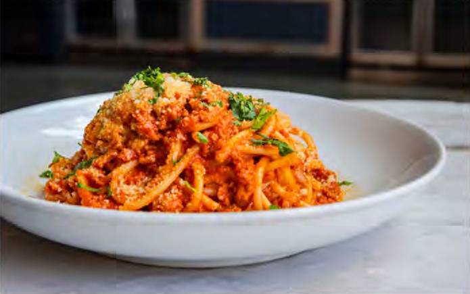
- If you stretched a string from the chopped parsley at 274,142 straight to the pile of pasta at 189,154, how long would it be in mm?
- approximately 49 mm
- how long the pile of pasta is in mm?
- approximately 160 mm
